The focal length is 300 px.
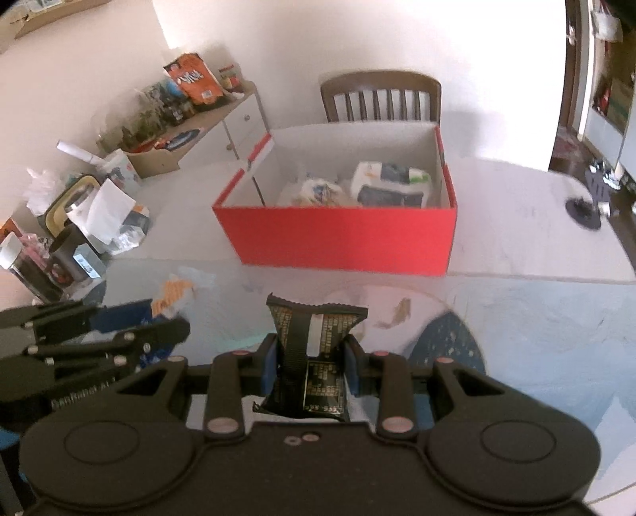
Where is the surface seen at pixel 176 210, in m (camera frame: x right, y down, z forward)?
(-0.287, -0.129, 0.570)

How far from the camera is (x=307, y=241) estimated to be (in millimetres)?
346

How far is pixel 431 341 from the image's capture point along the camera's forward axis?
0.959ft

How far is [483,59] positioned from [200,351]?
122.9cm

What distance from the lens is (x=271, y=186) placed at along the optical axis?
481 millimetres

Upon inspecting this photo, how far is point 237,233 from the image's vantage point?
36.7cm

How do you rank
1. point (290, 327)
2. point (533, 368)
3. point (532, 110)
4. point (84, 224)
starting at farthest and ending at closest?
1. point (532, 110)
2. point (84, 224)
3. point (533, 368)
4. point (290, 327)

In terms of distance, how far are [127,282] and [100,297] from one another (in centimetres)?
7.0

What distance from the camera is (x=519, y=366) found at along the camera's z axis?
24.6 cm

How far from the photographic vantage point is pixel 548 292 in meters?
0.287

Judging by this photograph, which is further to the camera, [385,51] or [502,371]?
[385,51]

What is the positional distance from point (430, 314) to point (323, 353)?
0.227 m

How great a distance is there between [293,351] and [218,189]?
53.7 cm

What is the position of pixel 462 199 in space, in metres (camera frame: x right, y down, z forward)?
(0.238, -0.115, 0.417)

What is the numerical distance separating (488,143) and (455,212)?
107.2 cm

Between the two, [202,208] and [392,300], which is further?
[202,208]

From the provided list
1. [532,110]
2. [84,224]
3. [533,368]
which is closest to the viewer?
[533,368]

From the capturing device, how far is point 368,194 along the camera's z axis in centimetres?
39.5

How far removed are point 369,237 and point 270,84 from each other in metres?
1.065

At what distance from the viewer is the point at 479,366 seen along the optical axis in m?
0.260

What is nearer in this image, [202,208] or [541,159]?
[202,208]

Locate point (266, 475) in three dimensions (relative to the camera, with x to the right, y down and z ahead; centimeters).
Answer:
(-0.8, 3.6, 4.3)

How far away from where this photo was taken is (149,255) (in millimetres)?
492
